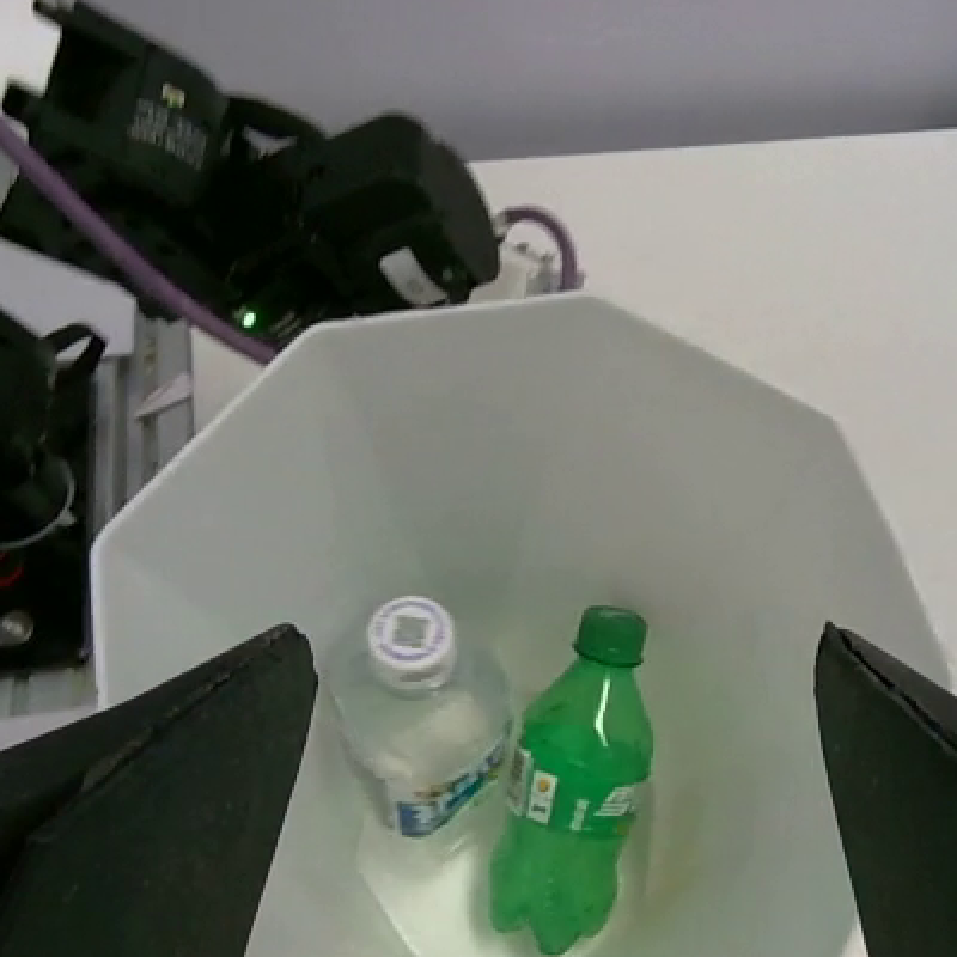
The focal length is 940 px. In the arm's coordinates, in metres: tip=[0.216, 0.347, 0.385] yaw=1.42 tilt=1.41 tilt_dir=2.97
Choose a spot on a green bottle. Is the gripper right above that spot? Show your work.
Green bottle: pixel (568, 793)
Where the gripper would land: (506, 918)
Gap right in the image ≈ 0.021 m
Gap up in the image ≈ 0.041 m
Image right, in the arm's axes = (cos(yaw), sin(yaw)) = (cos(1.42), sin(1.42)) = (0.150, 0.989)
Image up, in the arm's axes = (-sin(yaw), cos(yaw)) = (-0.989, 0.150)
Move = gap right · image right + gap up · image up = 0.021 · (0.150, 0.989) + 0.041 · (-0.989, 0.150) = (-0.037, 0.027) m
Goal = tip + move = (0.216, 0.347) + (-0.037, 0.027) = (0.179, 0.374) m
Distance to move = √((-0.037)² + 0.027²) = 0.046 m
Lined up (within 0.02 m)? 0.046 ≥ 0.02, so no
